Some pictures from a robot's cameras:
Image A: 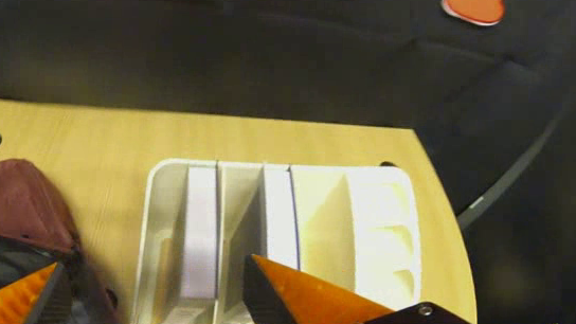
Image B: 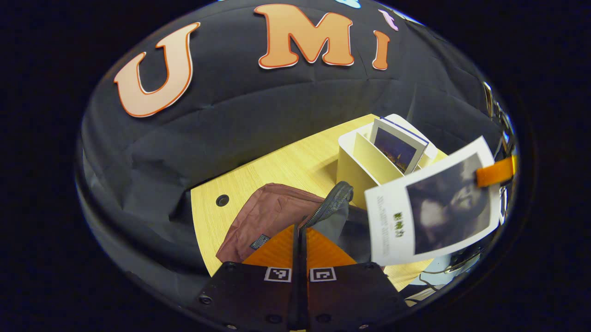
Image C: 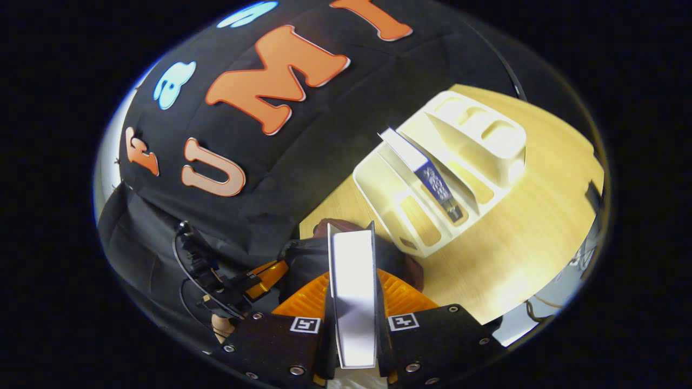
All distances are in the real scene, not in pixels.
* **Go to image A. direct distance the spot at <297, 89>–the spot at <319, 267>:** 0.361 metres
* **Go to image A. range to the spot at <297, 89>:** 0.643 metres
